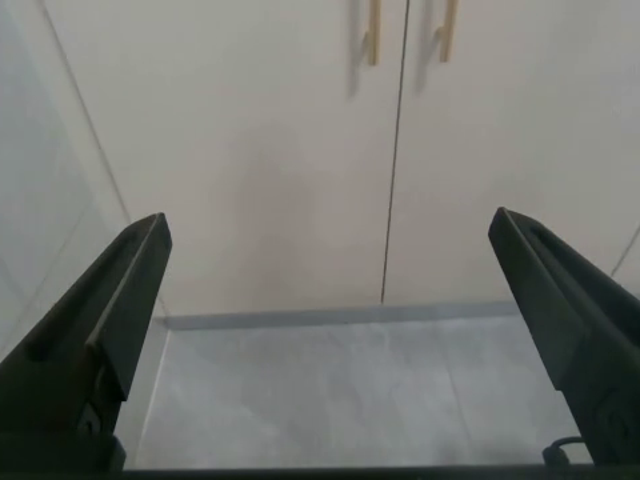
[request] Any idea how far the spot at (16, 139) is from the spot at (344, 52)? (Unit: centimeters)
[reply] 38.9 centimeters
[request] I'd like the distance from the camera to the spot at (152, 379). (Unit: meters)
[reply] 0.817 meters
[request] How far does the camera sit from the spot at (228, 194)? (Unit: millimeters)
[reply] 636 millimeters
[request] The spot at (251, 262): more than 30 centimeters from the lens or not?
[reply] Yes
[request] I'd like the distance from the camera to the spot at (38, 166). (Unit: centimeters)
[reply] 49.3 centimeters
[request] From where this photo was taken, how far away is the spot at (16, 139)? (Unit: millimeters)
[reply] 459 millimeters
